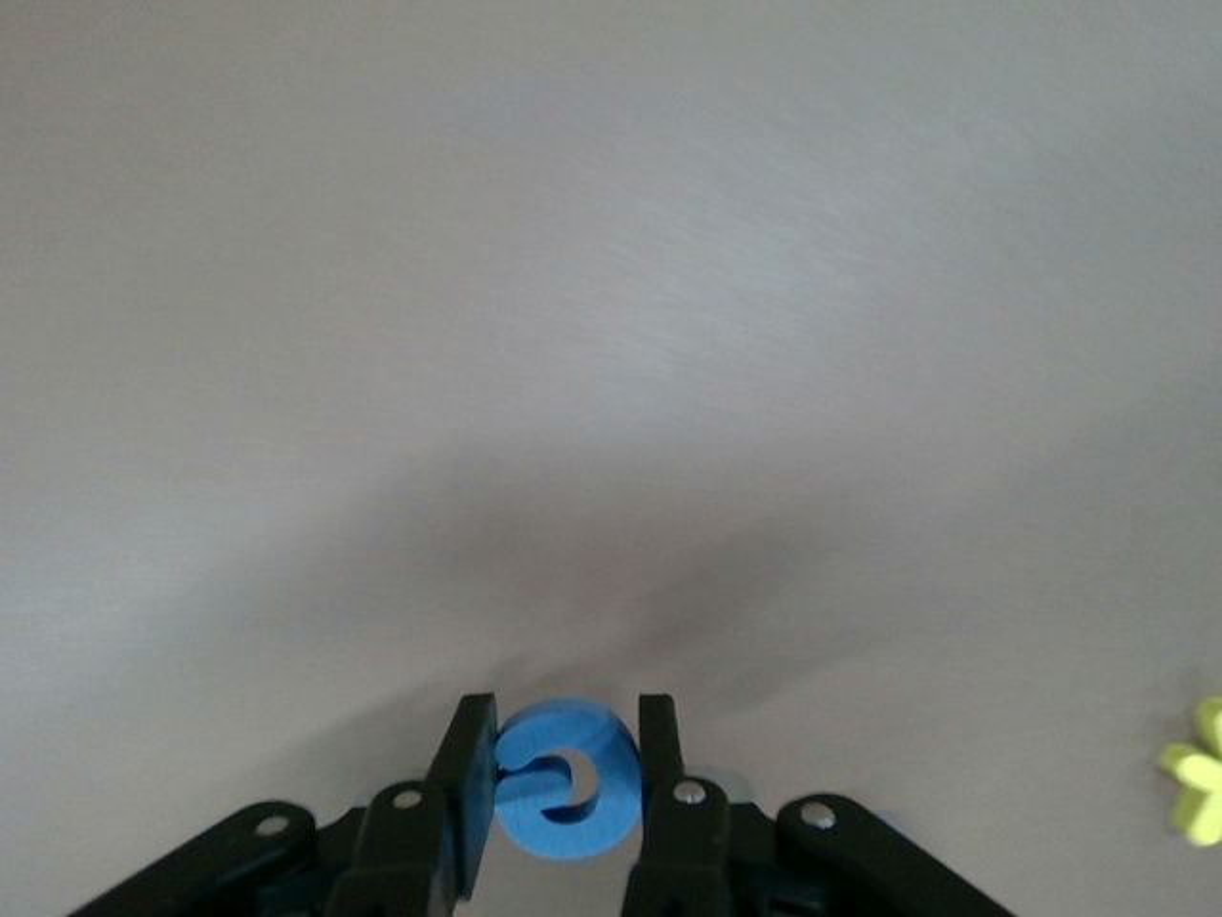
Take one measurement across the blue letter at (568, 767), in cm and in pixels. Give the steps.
Actual size ≈ 3.3 cm
Edges: (568, 698), (568, 860)
Size in the image = 860 - 698 = 162 px
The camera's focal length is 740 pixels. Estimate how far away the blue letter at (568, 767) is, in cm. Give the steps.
Depth = focal length × actual size / size in the image = 740 × 3.3 / 162 = 15.1 cm
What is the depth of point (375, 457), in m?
0.187
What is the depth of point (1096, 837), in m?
0.190
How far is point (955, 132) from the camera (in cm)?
17.8
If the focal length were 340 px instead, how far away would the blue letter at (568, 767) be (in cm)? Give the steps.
Depth = focal length × actual size / size in the image = 340 × 3.3 / 162 = 6.9 cm
